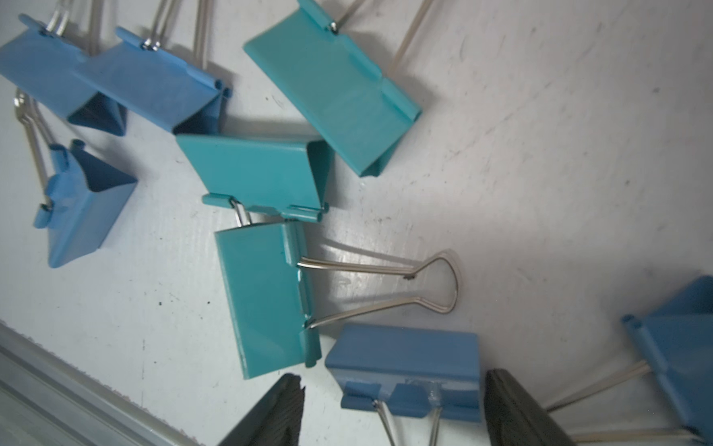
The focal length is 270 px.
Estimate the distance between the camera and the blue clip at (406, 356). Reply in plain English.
Approximately 0.084 metres.
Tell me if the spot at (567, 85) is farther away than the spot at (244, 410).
No.
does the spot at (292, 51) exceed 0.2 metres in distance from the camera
No.
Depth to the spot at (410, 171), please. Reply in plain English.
It's roughly 0.085 metres from the lens.
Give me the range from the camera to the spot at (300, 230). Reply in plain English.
0.092 metres from the camera.
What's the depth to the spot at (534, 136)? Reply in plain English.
I'd say 0.074 metres.
